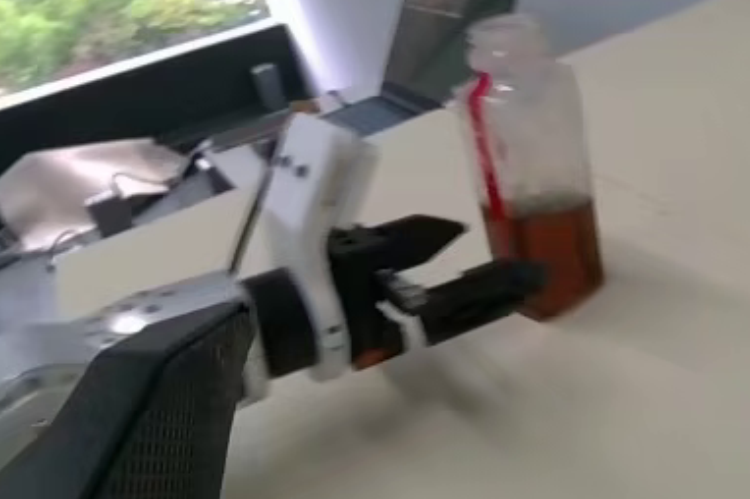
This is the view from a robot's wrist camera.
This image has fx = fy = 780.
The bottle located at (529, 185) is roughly 61 mm across.
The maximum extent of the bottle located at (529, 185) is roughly 162 mm.
